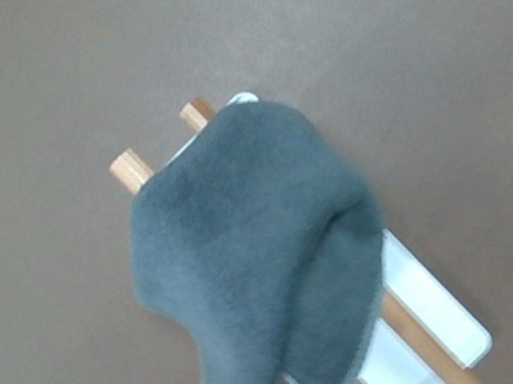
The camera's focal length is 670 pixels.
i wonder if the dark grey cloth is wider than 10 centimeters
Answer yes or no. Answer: Yes
